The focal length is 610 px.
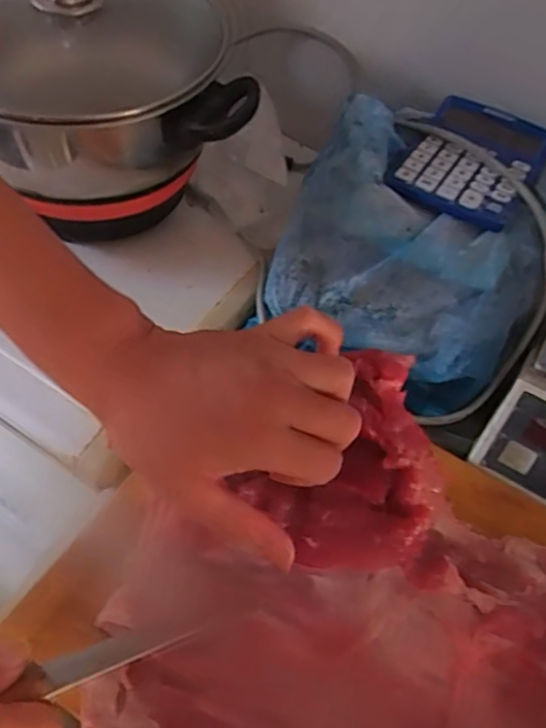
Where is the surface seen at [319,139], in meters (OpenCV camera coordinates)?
(0.063, -0.305, 0.850)

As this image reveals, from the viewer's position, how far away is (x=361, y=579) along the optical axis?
1.330 ft

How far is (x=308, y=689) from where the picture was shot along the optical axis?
0.373 m

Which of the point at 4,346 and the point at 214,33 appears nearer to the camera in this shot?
the point at 4,346

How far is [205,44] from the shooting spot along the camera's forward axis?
27.55 inches

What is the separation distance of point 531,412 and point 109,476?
1.296 ft

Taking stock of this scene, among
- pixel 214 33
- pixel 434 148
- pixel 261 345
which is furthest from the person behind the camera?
pixel 214 33

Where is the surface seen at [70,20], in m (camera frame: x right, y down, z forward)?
(-0.188, -0.316, 0.572)

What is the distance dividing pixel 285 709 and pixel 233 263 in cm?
47.4

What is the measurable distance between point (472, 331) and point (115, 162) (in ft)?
1.267

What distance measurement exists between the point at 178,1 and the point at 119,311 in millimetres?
506

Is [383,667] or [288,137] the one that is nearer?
[383,667]

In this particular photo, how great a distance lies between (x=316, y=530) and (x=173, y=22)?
60.4cm

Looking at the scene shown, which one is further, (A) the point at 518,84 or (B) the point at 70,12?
(A) the point at 518,84

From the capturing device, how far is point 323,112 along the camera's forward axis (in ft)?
2.682

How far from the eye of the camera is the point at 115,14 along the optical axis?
718 mm

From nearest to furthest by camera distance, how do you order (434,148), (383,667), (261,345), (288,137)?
(261,345) < (383,667) < (434,148) < (288,137)

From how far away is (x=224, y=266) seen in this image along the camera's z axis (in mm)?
705

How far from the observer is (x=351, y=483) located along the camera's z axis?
1.228 feet

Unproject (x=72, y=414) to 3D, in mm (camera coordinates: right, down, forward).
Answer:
(-191, 49, 578)

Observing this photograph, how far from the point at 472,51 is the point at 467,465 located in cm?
47.6

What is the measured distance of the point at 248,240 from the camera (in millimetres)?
721

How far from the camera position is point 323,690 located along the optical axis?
0.373 m
